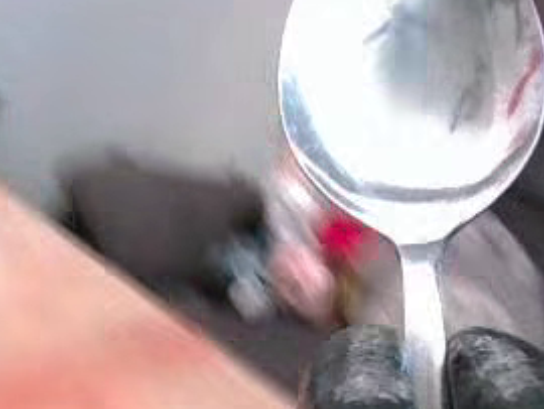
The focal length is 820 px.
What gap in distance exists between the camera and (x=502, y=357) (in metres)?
0.080

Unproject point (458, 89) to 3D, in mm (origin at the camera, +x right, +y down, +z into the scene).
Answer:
(30, -18, 129)

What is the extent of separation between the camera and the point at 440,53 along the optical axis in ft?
0.428

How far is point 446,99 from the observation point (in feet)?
0.425

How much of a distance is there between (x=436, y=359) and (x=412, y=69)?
5.4 centimetres

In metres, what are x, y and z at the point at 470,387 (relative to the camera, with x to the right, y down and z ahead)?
(0.020, 0.018, 0.078)

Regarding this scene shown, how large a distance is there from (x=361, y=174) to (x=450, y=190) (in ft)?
0.047

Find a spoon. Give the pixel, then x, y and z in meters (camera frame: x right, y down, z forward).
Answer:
[412,59], at (0.022, -0.023, 0.131)

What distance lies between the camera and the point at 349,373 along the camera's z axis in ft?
0.251

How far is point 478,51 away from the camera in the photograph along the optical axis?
0.130 metres

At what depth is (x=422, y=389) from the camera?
0.090 m

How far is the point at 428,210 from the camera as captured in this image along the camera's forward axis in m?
0.125

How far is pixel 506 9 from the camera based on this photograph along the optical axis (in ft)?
0.429
